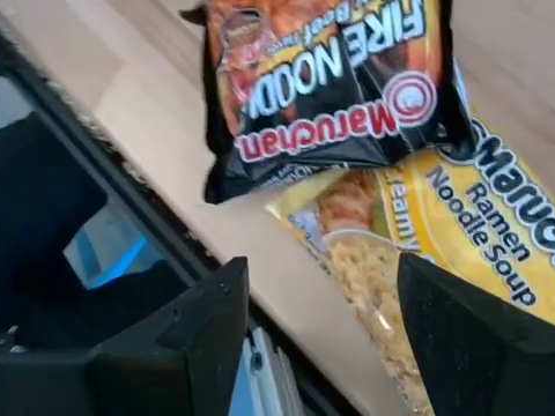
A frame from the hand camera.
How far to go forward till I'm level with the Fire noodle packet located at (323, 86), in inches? Looks like 3 inches.
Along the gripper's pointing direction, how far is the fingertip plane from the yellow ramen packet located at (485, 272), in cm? 3 centimeters ahead.
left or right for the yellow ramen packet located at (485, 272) Right for the yellow ramen packet located at (485, 272).
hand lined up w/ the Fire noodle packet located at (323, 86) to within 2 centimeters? No.
